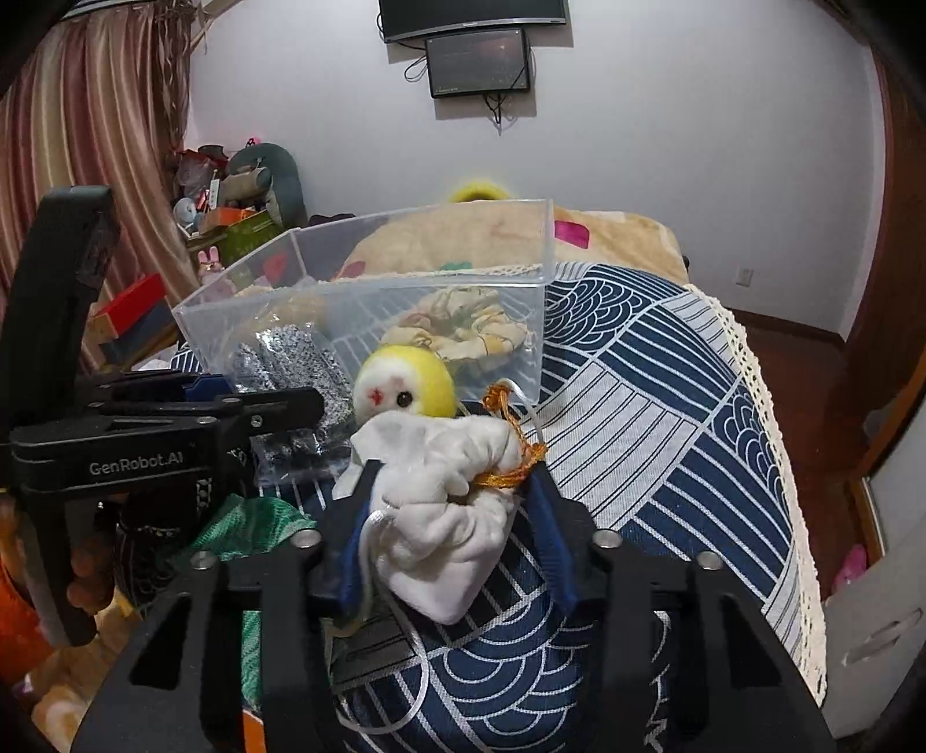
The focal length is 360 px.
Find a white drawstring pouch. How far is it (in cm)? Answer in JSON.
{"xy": [435, 532], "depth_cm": 9.2}
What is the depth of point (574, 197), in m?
1.29
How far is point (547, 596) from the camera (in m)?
0.11
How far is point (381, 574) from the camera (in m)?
0.10
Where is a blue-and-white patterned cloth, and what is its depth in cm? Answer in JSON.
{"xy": [654, 432], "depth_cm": 14.6}
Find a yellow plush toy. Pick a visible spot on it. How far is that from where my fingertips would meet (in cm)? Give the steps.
Where the fingertips would meet: pixel (455, 483), depth ≈ 12.9 cm
Yellow plush toy: pixel (403, 377), depth ≈ 14.6 cm
Forward = object depth - fingertip depth = 14.6 - 12.9 = 1.7 cm
Right of the fingertips ≈ -2.1 cm
Down from the fingertips ≈ -3.9 cm
Total distance = √(forward² + right² + down²) = √(1.7² + (-2.1)² + (-3.9)²) = 4.7 cm
